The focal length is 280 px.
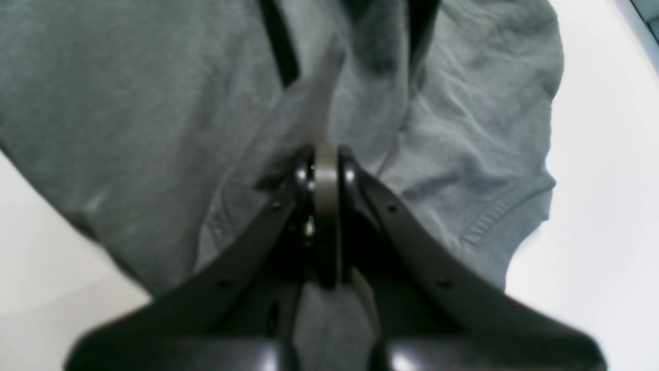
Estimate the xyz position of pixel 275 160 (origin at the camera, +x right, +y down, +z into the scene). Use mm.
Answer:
(-22, -10, 112)

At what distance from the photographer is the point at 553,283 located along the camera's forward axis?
7.06 inches

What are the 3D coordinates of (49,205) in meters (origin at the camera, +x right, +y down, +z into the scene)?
(-0.091, 0.006, 0.090)

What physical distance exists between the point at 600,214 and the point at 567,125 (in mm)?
71

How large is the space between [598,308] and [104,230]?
288mm

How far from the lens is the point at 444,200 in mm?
141

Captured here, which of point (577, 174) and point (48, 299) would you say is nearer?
point (48, 299)

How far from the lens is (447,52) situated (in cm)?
16.9

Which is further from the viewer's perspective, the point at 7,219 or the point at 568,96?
the point at 568,96

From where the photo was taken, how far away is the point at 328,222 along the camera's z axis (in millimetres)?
96

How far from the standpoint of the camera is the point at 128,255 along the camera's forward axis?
92 millimetres

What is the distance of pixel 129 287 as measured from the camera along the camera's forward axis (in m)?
0.094

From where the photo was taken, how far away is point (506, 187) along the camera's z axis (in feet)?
0.520

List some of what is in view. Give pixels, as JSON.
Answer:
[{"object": "T-shirt", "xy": [128, 103]}]

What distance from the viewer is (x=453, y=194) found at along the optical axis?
14.5 cm

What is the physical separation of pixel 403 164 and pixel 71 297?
13.3 cm

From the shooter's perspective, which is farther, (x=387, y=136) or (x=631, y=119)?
(x=631, y=119)

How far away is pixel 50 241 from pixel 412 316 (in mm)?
112
